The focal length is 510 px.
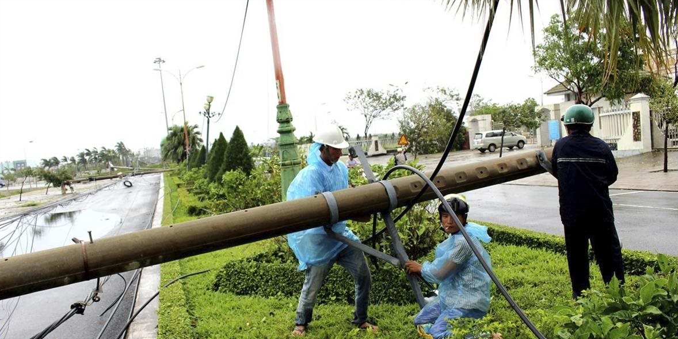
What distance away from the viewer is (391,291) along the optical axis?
4535mm

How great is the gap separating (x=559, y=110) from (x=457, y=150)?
1328 centimetres

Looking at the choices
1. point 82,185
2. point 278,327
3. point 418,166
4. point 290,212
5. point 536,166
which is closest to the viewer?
point 290,212

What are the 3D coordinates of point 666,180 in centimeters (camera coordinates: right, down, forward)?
(831, 28, 1279)

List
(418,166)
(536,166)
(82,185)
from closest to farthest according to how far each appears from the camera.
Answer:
1. (536,166)
2. (418,166)
3. (82,185)

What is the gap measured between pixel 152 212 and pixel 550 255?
41.0 ft

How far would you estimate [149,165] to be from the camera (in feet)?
255

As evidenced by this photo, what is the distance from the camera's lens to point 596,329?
1.83 meters

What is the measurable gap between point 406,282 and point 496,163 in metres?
1.85

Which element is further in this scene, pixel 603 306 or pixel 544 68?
pixel 544 68

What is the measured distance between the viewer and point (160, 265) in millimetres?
6886

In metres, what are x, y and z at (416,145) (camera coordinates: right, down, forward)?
(5.67, -1.77, 36.98)

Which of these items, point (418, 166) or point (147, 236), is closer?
point (147, 236)

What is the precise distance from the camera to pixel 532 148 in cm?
3233

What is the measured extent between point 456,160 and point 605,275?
85.1ft

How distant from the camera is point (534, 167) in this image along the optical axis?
10.7 feet

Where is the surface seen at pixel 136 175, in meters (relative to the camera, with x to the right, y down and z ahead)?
(-19.52, 0.55, 48.69)

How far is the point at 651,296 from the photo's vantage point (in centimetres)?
204

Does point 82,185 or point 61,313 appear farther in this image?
point 82,185

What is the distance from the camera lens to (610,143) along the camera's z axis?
2146 centimetres

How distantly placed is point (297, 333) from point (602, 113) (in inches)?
862

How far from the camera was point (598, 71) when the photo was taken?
63.8 feet

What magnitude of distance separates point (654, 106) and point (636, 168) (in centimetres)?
226
